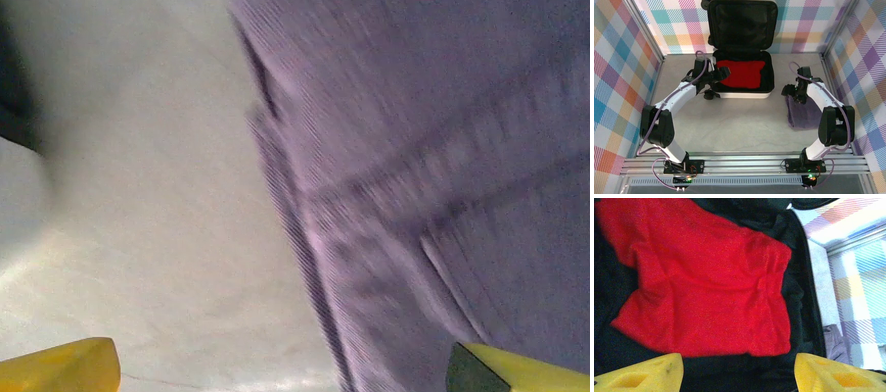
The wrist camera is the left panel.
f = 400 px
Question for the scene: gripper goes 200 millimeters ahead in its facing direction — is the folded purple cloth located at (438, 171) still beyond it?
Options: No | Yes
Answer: No
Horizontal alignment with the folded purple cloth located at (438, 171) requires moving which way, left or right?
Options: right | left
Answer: right
